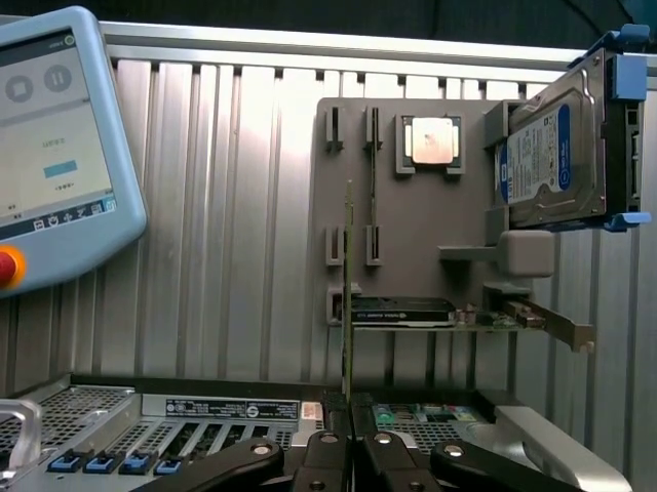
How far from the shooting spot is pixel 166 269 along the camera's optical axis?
0.383 meters

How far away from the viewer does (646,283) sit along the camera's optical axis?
39.9 centimetres

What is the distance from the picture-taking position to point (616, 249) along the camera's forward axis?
0.399 metres

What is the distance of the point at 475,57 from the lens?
394 mm

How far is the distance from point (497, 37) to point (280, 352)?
1.311m

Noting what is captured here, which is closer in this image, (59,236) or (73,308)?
(59,236)

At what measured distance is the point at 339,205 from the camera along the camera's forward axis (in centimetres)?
37.9

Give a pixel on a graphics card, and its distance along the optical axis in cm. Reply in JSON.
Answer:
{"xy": [411, 313], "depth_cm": 30.6}

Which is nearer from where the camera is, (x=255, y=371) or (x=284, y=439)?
(x=284, y=439)

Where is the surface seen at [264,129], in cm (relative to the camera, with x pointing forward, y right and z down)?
(38.8, -6.1, -11.7)

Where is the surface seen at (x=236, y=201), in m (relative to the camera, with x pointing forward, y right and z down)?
(0.386, -0.087, -0.047)

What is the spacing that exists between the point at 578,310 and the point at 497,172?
162mm

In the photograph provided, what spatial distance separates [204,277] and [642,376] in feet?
1.447

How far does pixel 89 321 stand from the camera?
380 millimetres

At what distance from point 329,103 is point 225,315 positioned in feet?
0.734

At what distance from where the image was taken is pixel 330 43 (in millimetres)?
390

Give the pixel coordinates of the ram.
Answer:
(348, 297)

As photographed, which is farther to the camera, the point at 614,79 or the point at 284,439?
the point at 284,439

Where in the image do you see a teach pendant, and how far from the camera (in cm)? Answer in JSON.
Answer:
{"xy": [51, 154], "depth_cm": 34.6}

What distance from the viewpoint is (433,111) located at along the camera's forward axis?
384mm
